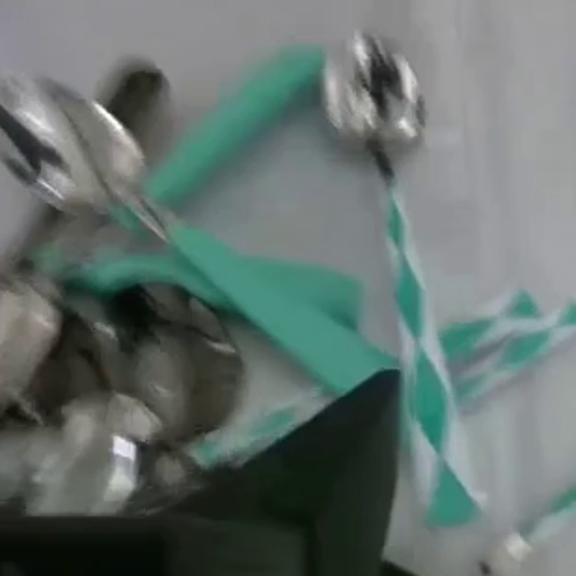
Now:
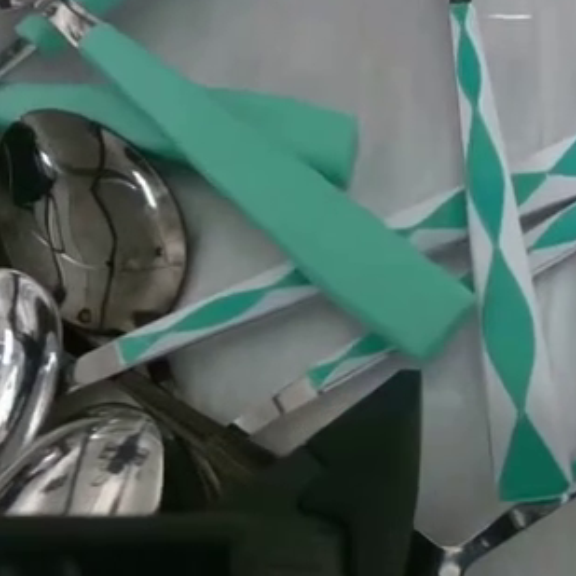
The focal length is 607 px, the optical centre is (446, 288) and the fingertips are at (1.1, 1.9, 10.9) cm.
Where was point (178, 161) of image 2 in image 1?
[232, 310]
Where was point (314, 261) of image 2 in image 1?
[337, 381]
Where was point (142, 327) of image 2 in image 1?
[208, 434]
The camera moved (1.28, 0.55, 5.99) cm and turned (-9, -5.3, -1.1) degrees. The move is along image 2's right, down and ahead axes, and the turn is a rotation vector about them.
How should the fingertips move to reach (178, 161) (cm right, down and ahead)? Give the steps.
In image 1: (232, 310)
Lens distortion: small
Corrected for the turn = (232, 310) rotated by (9, 5.3, 1.1) degrees = (293, 211)
Disparity in x = 293 - 178 = 115 px
Pixels from centre = 293 - 446 = -153 px
Depth = (focal length * move right - pixels from centre * move ahead) / disparity = (607 * 1.28 - (-153) * 5.99) / 115 = (776.96 - (-916.47)) / 115 = 1693.43 / 115 = 14.7 cm
Right of the camera = (x - centre x) * depth / focal length = (178 - 446) * 14.7 / 607 = -6.5 cm
Down from the camera = (y - centre y) * depth / focal length = (161 - 288) * 14.7 / 607 = -3.1 cm
From the fingertips = (right, down, depth) - fingertips = (-6.5, -3.1, 14.7) - (1.1, 1.9, 10.9) = (-7.6, -5.0, 3.8) cm
Between the fingers? no
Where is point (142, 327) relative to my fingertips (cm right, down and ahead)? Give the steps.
In image 1: (208, 434)
Lens distortion: small
Corrected for the turn = (208, 434) rotated by (9, 5.3, 1.1) degrees = (274, 329)
Disparity in x = 274 - 142 = 132 px
Pixels from centre = 274 - 446 = -172 px
Depth = (focal length * move right - pixels from centre * move ahead) / disparity = (607 * 1.28 - (-172) * 5.99) / 132 = (776.96 - (-1030.28)) / 132 = 1807.24 / 132 = 13.7 cm
Right of the camera = (x - centre x) * depth / focal length = (142 - 446) * 13.7 / 607 = -6.9 cm
Down from the camera = (y - centre y) * depth / focal length = (327 - 288) * 13.7 / 607 = 0.9 cm
From the fingertips = (right, down, depth) - fingertips = (-6.9, 0.9, 13.7) - (1.1, 1.9, 10.9) = (-8.0, -1.0, 2.8) cm
Between the fingers? no
